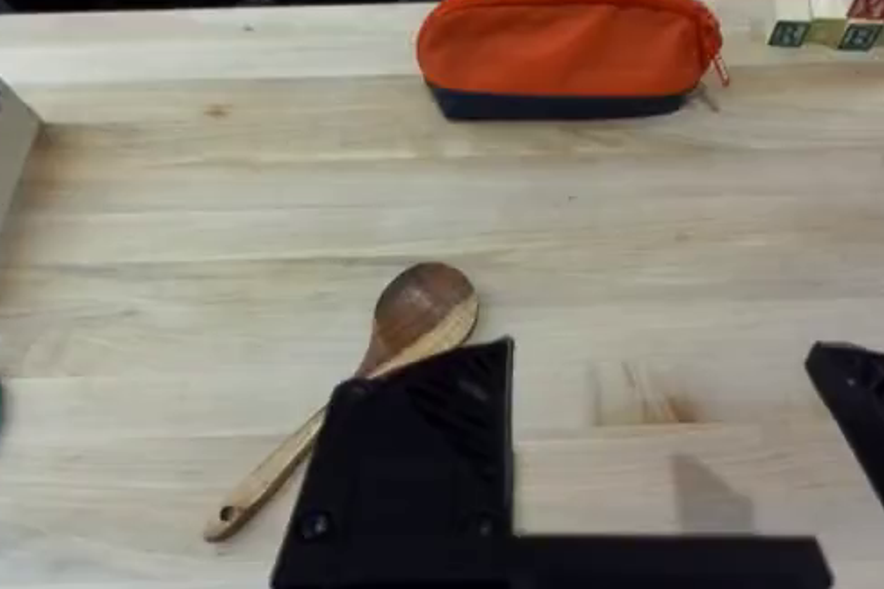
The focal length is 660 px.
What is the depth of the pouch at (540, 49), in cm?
51.5
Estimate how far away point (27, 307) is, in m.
0.50
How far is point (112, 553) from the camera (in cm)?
42.3
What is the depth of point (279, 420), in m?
0.46
